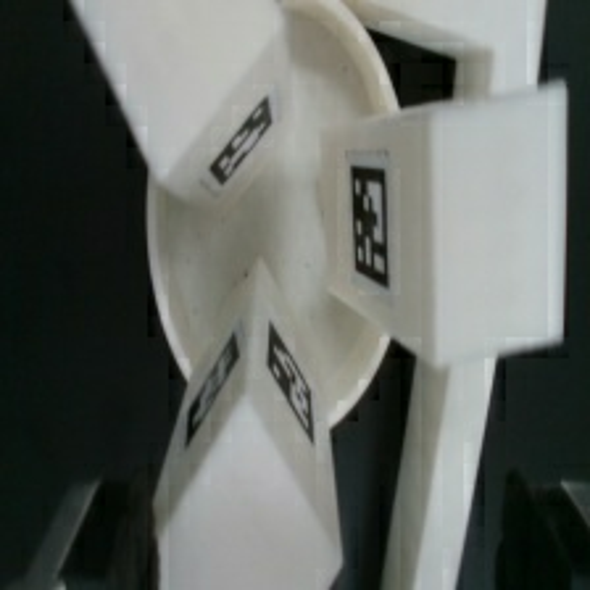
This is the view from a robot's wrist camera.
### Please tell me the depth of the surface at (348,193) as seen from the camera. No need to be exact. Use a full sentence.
Seen from the camera, the surface at (348,193) lies at a depth of 6 in.

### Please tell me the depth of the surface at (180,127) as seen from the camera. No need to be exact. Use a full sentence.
Seen from the camera, the surface at (180,127) lies at a depth of 4 in.

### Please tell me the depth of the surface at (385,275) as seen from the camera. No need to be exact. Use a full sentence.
Seen from the camera, the surface at (385,275) lies at a depth of 5 in.

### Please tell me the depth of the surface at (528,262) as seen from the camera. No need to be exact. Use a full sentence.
Seen from the camera, the surface at (528,262) lies at a depth of 4 in.

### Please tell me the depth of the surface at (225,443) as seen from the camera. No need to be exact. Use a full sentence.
Seen from the camera, the surface at (225,443) lies at a depth of 4 in.

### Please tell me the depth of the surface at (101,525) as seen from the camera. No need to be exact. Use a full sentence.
Seen from the camera, the surface at (101,525) lies at a depth of 3 in.

